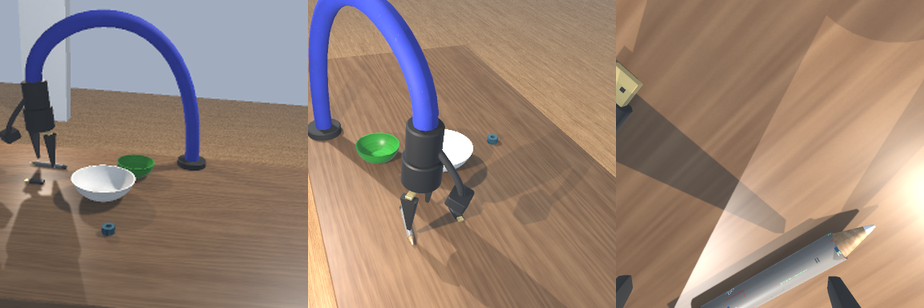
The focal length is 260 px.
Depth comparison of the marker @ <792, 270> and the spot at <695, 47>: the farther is the marker @ <792, 270>.
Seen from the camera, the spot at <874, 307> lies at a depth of 0.144 metres.
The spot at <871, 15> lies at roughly 0.095 metres from the camera.
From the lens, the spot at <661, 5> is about 0.094 metres away.
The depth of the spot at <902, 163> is 0.115 metres.
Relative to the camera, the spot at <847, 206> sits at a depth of 0.122 metres.
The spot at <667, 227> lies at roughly 0.127 metres from the camera.
